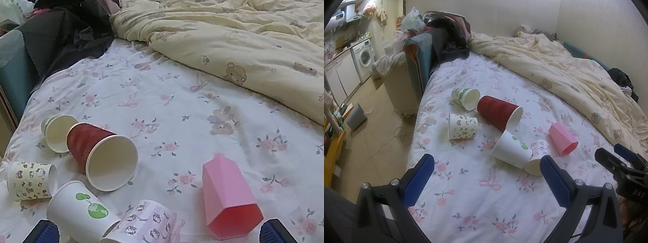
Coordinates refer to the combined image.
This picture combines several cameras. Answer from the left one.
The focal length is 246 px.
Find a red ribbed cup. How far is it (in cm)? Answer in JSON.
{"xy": [101, 158], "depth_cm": 34.3}
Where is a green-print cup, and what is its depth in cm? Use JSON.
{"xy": [79, 214], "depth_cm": 26.6}
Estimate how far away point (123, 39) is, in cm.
92.0
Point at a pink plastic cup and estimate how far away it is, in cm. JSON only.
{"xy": [229, 202], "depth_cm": 24.7}
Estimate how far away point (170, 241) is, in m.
0.28
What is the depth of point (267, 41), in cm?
50.5
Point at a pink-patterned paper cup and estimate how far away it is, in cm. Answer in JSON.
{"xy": [141, 238], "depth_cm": 23.6}
